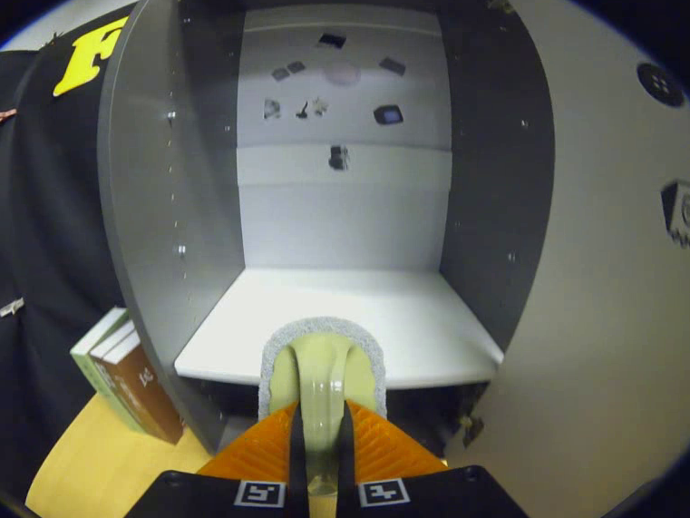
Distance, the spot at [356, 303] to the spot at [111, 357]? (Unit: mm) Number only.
344
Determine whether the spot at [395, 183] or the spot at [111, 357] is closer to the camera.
spot at [111, 357]
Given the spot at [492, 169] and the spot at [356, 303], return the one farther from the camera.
spot at [356, 303]
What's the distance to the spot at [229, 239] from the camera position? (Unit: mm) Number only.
425
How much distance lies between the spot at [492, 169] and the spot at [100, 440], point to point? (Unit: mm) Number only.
829
